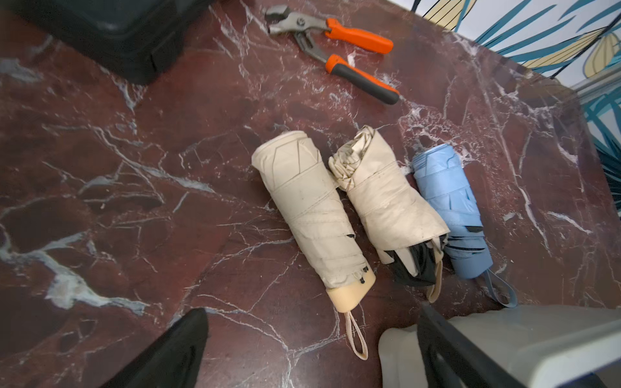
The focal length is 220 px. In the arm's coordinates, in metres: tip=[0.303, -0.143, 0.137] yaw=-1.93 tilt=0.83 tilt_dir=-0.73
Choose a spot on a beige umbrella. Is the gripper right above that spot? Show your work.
Beige umbrella: pixel (298, 181)
Going straight down, the gripper lands at: (262, 288)
Offset right in the picture ≈ 0.018 m
Offset up in the picture ≈ 0.086 m
Picture right, in the arm's axes = (cos(yaw), sin(yaw)) = (cos(-1.93), sin(-1.93)) = (-0.352, -0.936)
Picture up, in the arm's axes = (-sin(yaw), cos(yaw)) = (0.936, -0.352)
Move = offset right · picture right + offset up · picture up = 0.018 · (-0.352, -0.936) + 0.086 · (0.936, -0.352) = (0.074, -0.047) m
Goal = tip + move = (0.303, -0.143) + (0.074, -0.047) = (0.377, -0.190) m
Length of the move = √(0.074² + (-0.047)²) = 0.088 m
Lined up (within 0.02 m)? 0.088 ≥ 0.02, so no
